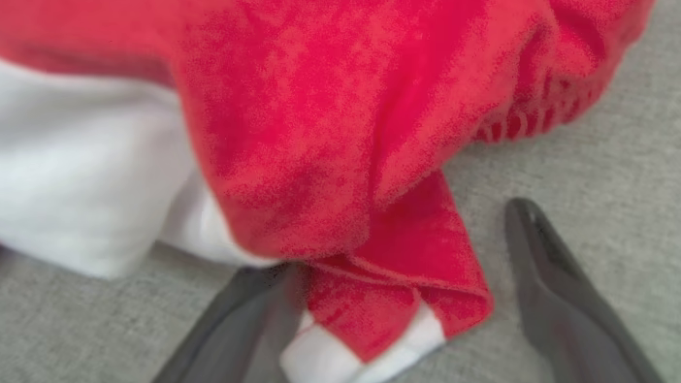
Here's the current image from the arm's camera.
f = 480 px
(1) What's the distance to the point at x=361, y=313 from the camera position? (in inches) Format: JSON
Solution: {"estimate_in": 3.3}
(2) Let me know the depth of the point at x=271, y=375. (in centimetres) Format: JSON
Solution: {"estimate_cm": 8.0}
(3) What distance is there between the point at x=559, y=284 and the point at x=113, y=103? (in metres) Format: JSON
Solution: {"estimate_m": 0.070}
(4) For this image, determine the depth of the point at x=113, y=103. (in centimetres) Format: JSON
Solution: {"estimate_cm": 6.4}
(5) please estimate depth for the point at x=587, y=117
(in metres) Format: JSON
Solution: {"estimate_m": 0.090}
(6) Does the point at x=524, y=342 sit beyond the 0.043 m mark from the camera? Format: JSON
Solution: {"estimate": true}
